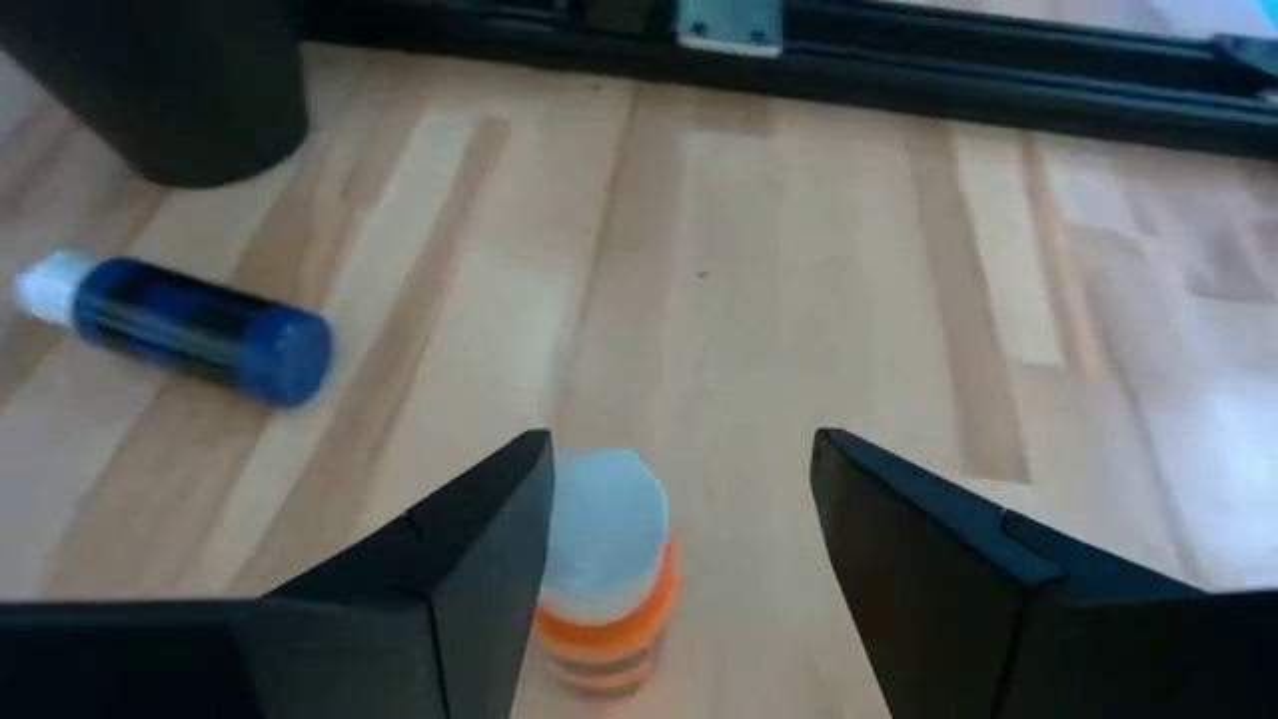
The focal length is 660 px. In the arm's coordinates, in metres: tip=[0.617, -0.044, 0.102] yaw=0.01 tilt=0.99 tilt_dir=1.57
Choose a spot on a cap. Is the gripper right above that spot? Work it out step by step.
Cap: pixel (604, 524)
Spot straight below the gripper: (665, 625)
Gap right in the image ≈ -0.016 m
Gap up in the image ≈ -0.009 m (measured in the arm's xy plane; from this camera angle, the point appears above the landing spot)
Image right, in the arm's axes = (cos(yaw), sin(yaw)) = (cos(0.01), sin(0.01)) = (1.000, 0.010)
Image up, in the arm's axes = (-sin(yaw), cos(yaw)) = (-0.010, 1.000)
Move = gap right · image right + gap up · image up = -0.016 · (1.000, 0.010) + (-0.009) · (-0.010, 1.000) = (-0.016, -0.009) m
New position = tip + move = (0.617, -0.044) + (-0.016, -0.009) = (0.601, -0.053) m
Distance to move = √((-0.016)² + (-0.009)²) = 0.018 m
Lined up (within 0.02 m)? 0.018 < 0.02, so yes
